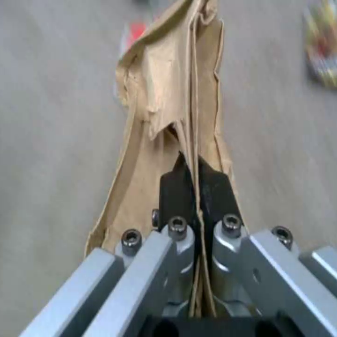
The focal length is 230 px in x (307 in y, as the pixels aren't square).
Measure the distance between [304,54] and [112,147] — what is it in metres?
0.351

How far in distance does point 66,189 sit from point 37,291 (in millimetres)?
93

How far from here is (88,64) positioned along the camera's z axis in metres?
0.404

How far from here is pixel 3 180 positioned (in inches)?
11.73

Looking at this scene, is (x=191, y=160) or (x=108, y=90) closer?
(x=191, y=160)

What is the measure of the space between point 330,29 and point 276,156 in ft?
0.819

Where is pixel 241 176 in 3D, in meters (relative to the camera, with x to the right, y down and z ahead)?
(0.093, 0.008, 0.289)

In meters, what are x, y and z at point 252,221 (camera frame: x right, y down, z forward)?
(0.098, 0.046, 0.262)

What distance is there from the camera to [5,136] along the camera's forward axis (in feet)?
1.091

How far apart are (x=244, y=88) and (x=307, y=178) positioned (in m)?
0.141

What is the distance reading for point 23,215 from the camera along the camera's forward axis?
0.900ft

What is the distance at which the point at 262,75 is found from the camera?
373 millimetres

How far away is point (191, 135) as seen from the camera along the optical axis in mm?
125

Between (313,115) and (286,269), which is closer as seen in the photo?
(286,269)

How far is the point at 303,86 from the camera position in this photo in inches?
14.09

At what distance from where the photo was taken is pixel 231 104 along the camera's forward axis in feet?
1.135

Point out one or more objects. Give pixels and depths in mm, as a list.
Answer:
- carpet [65, 117]: 347 mm

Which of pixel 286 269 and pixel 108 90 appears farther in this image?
pixel 108 90
